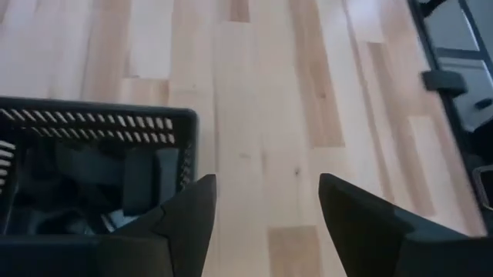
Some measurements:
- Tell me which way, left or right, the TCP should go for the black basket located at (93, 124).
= left
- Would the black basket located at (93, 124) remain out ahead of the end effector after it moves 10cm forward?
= No.
